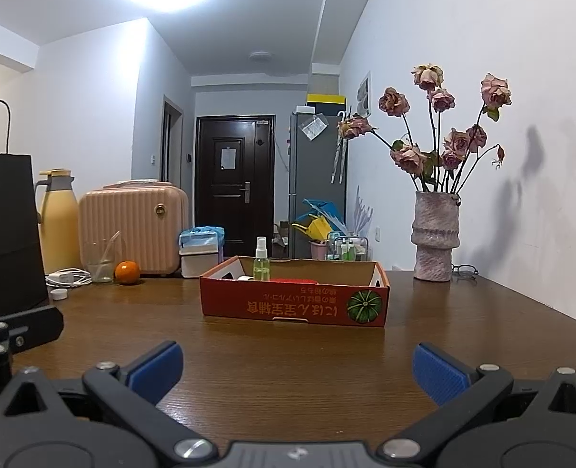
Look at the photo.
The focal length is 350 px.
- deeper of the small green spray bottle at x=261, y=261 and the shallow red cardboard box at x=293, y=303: the small green spray bottle
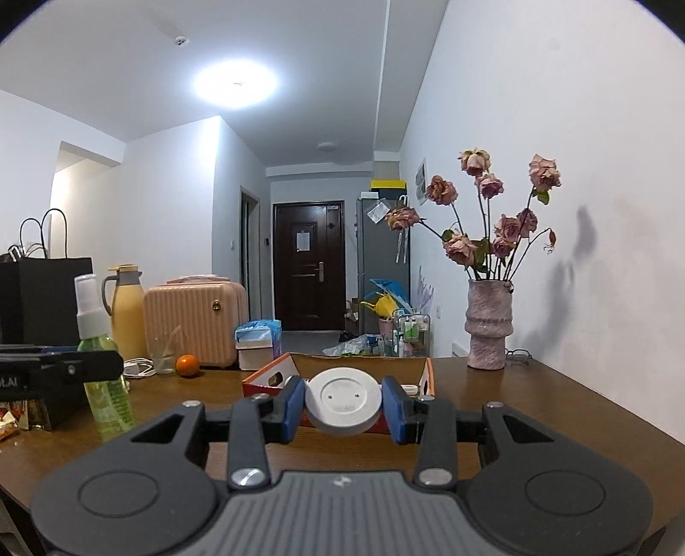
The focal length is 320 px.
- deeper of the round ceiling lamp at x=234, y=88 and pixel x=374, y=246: pixel x=374, y=246
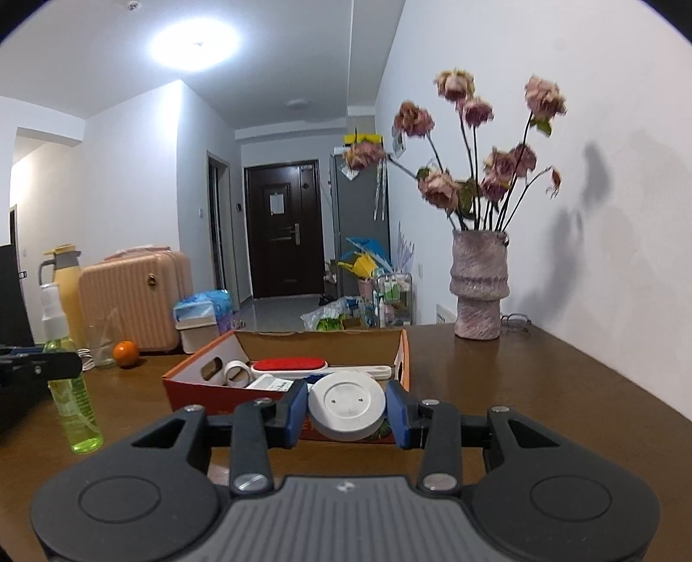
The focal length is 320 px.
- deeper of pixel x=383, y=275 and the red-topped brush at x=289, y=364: pixel x=383, y=275
